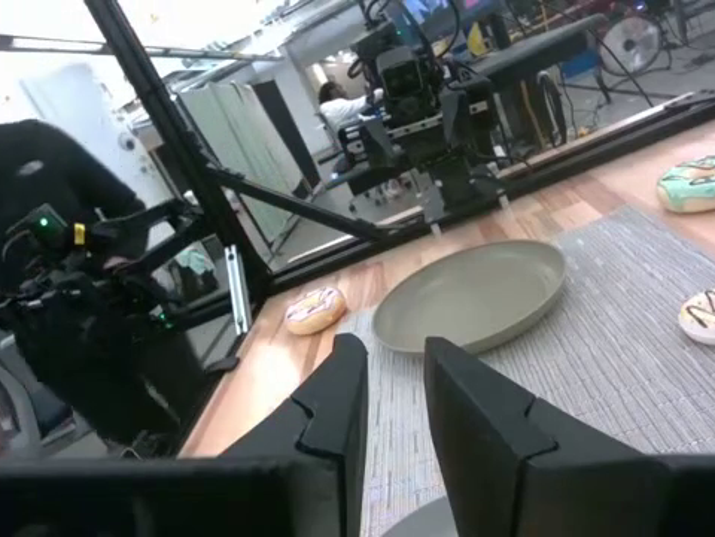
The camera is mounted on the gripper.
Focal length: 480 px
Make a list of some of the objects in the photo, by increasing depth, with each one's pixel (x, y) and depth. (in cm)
1. gray plate: [480, 299]; 49.4 cm
2. toy donut: [321, 308]; 60.5 cm
3. white fan: [635, 42]; 402.0 cm
4. green curtain: [231, 118]; 425.6 cm

